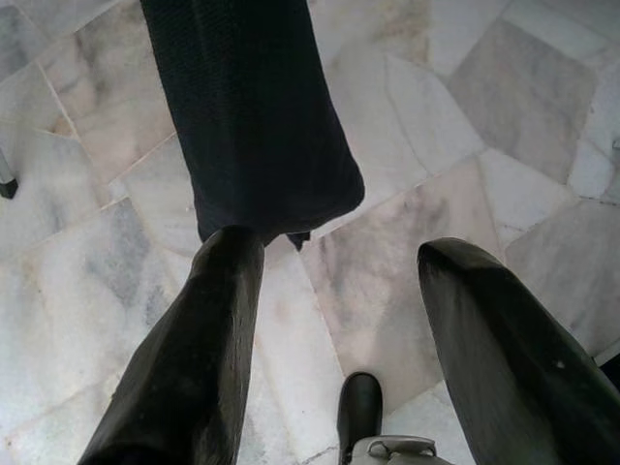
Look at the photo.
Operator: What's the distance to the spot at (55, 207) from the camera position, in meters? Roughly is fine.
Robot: 0.72 meters.
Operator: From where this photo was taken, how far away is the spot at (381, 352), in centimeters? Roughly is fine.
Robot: 67 centimeters.
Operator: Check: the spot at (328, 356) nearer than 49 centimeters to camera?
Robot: No.
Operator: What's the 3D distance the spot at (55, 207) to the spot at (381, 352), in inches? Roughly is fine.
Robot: 25 inches.
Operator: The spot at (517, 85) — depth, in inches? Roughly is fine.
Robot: 32 inches.
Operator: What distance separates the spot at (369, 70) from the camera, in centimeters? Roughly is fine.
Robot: 80 centimeters.
